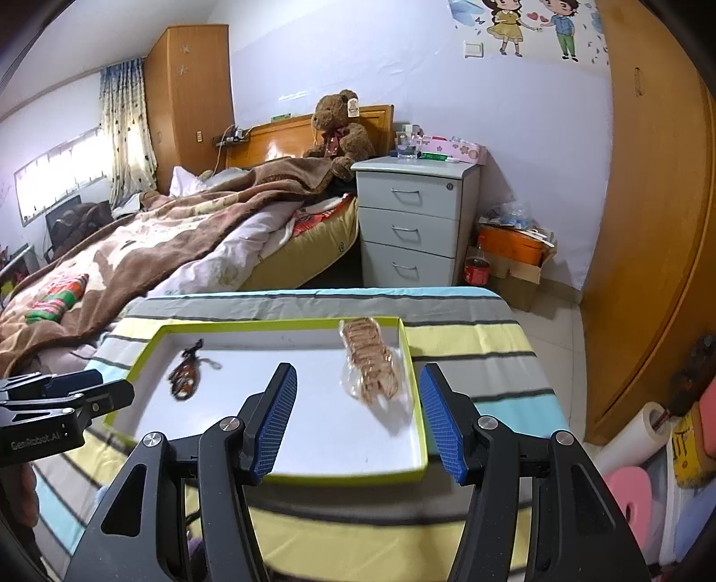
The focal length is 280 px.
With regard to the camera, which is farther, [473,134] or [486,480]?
[473,134]

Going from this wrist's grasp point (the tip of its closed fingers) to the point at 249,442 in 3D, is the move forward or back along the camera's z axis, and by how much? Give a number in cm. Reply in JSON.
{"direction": "back", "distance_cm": 6.0}

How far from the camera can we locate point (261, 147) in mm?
1615

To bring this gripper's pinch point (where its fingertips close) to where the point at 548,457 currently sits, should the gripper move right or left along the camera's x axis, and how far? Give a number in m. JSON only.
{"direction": "right", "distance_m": 0.057}

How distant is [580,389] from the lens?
2.250ft

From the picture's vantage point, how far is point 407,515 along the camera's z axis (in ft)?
0.46

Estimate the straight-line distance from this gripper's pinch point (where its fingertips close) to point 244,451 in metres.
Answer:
0.07

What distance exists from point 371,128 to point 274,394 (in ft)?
4.45

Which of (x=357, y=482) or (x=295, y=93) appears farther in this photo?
(x=295, y=93)

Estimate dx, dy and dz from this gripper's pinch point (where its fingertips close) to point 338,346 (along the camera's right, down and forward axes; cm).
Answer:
(-1.8, 0.9, 14.4)

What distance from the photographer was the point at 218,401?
0.22 m

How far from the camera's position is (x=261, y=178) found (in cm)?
106.0

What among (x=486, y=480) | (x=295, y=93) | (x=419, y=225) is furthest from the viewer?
(x=295, y=93)

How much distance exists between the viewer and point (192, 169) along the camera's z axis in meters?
1.65

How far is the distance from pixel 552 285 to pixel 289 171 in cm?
132.1

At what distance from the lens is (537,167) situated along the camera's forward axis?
0.91m

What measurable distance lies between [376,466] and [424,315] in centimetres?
18.3

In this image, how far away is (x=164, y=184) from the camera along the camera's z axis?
6.061 feet

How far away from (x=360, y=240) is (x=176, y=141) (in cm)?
168.1

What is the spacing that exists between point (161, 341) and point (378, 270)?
91.0cm

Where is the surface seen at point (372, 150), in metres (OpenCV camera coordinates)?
(0.073, -0.663, 1.085)

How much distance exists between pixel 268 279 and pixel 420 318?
23.18 inches

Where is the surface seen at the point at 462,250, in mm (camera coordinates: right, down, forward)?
(398, -189, 967)

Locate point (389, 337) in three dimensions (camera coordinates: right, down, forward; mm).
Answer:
(33, 35, 263)

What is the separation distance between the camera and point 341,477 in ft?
0.46

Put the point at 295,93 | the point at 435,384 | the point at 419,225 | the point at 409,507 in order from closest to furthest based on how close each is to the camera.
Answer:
the point at 435,384
the point at 409,507
the point at 419,225
the point at 295,93

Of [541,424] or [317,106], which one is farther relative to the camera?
[317,106]
